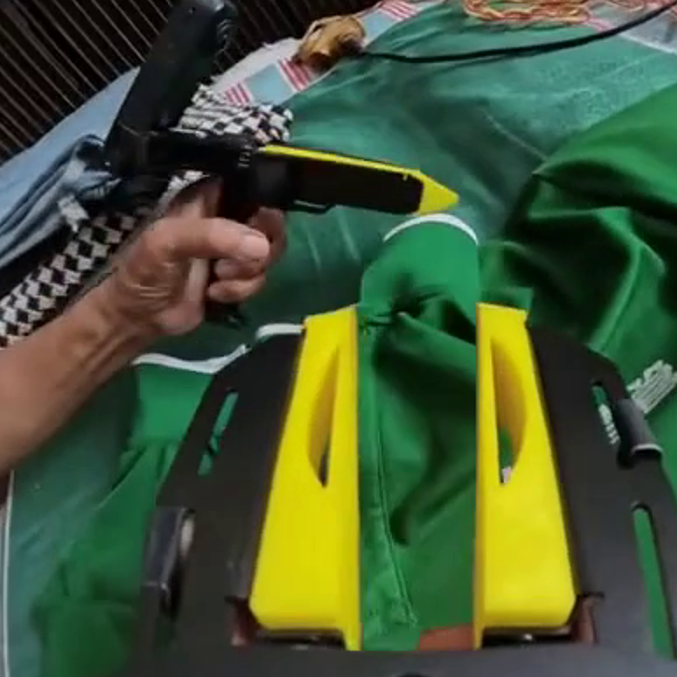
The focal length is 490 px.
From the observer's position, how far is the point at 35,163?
65.3 centimetres

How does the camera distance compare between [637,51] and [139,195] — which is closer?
[637,51]

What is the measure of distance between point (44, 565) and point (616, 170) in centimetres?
68.7

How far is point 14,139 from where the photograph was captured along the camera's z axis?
938 mm

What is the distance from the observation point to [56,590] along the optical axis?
0.43 metres

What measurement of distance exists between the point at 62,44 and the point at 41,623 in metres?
1.03

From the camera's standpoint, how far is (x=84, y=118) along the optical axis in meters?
0.68

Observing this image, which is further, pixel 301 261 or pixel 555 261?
pixel 301 261

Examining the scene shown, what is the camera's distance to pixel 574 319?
302 mm

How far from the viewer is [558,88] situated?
44.1 cm

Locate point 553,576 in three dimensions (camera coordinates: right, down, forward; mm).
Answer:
(29, 34, 61)

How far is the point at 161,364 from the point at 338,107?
1.559 ft

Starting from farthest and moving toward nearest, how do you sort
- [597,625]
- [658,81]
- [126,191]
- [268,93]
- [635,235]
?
[268,93] > [126,191] > [658,81] > [635,235] > [597,625]

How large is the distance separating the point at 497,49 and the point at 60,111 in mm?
919

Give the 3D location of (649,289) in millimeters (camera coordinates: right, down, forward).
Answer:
(201, -32, 278)

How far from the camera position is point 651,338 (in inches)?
10.47

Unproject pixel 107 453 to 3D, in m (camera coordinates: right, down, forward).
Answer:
(-0.267, 0.130, 0.531)

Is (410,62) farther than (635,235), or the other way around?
(410,62)

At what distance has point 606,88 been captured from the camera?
39.9cm

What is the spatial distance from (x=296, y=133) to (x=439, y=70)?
0.779ft

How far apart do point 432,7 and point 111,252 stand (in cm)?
64.1

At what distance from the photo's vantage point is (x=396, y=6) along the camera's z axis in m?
0.82

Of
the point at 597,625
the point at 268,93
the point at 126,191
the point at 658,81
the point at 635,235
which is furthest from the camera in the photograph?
the point at 268,93
